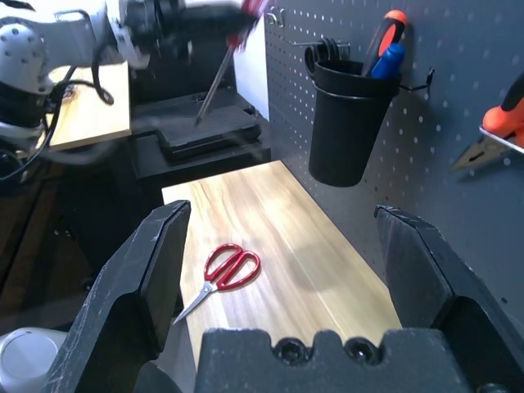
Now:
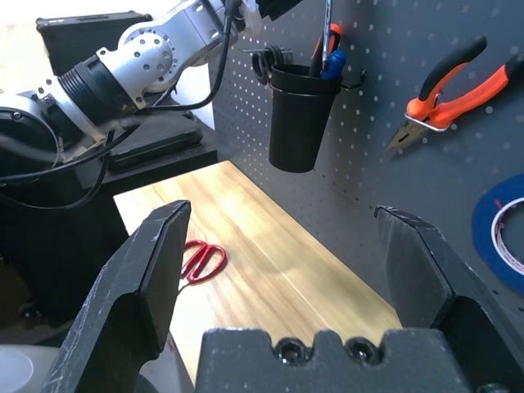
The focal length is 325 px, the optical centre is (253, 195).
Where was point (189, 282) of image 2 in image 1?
[218, 289]
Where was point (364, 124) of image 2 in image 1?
[428, 135]
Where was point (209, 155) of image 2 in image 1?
[263, 153]
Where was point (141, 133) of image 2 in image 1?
[201, 126]
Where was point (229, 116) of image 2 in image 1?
[283, 114]
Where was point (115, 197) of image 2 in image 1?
[163, 190]
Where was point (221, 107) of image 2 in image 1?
[276, 104]
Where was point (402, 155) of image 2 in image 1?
[473, 176]
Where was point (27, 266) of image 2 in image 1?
[88, 244]
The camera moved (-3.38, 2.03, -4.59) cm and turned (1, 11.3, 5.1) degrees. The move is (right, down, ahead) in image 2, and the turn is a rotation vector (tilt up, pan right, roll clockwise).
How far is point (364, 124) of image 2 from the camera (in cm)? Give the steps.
Match in image 1: (428, 135)
Lens distortion: small
Without the rotation = (428, 135) rotated by (-1, -11.3, -5.1) degrees = (347, 134)
Shift in x = 347 − 364 = -17 px
Pixels from centre = 347 − 253 = 94 px
Depth = (focal length × move right − pixels from centre × move ahead) ÷ shift = (325 × (-3.38) − 94 × (-4.59)) ÷ (-17) = (-1098.5 − (-431.46)) ÷ (-17) = -667.04 ÷ (-17) = 39.2 cm
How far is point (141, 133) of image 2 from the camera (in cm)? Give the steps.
Match in image 1: (201, 126)
Lens distortion: small
Without the rotation = (201, 126) rotated by (-1, -11.3, -5.1) degrees = (126, 136)
Shift in x = 126 − 141 = -15 px
Pixels from centre = 126 − 253 = -127 px
Depth = (focal length × move right − pixels from centre × move ahead) ÷ shift = (325 × (-3.38) − (-127) × (-4.59)) ÷ (-15) = (-1098.5 − 582.93) ÷ (-15) = -1681.43 ÷ (-15) = 112.1 cm
